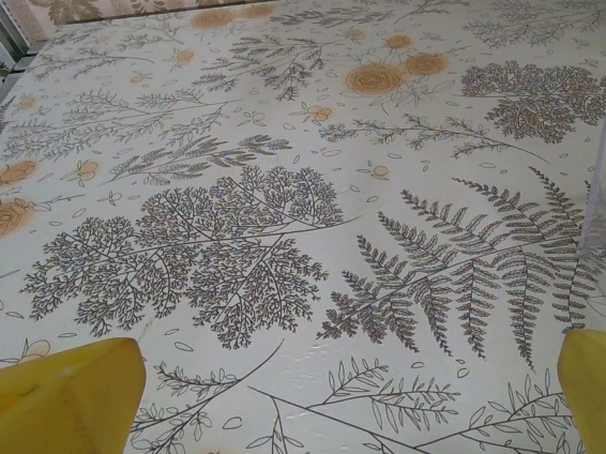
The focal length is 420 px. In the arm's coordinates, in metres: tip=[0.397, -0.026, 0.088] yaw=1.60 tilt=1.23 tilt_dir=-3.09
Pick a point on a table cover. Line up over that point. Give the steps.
Table cover: pixel (318, 196)
Spot straight below the gripper: (362, 444)
Gap right in the picture ≈ -0.020 m
Gap up in the picture ≈ 0.119 m
Picture right, in the arm's axes = (cos(yaw), sin(yaw)) = (cos(1.60), sin(1.60)) = (-0.029, 1.000)
Picture up, in the arm's axes = (-sin(yaw), cos(yaw)) = (-1.000, -0.029)
Move = gap right × picture right + gap up × picture up = -0.020 × (-0.029, 1.000) + 0.119 × (-1.000, -0.029) = (-0.118, -0.023) m
Goal = tip + move = (0.397, -0.026) + (-0.118, -0.023) = (0.279, -0.049) m
Distance to move = √((-0.118)² + (-0.023)²) = 0.120 m
Lined up already (within 0.02 m)? 0.120 ≥ 0.02, so no
